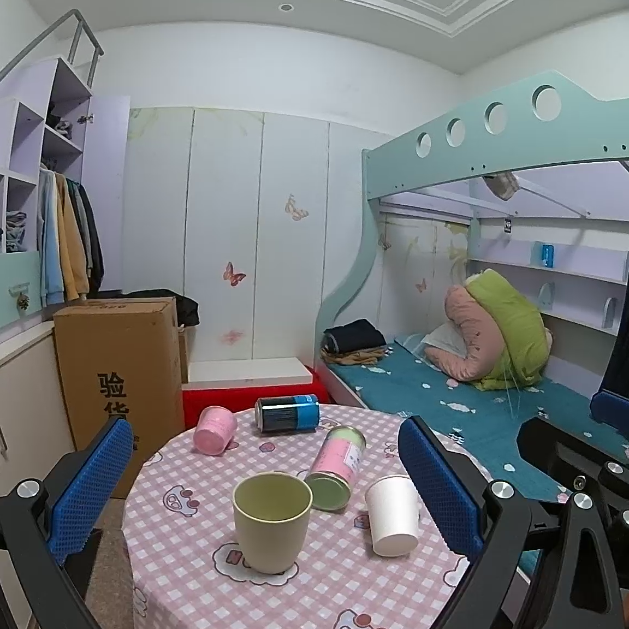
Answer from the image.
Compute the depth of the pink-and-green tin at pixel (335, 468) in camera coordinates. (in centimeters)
Roughly 39.6 cm.
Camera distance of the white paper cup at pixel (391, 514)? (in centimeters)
31.8 cm from the camera.
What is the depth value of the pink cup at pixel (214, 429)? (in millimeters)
518 mm or so.
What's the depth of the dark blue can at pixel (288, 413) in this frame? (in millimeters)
584 mm, roughly.
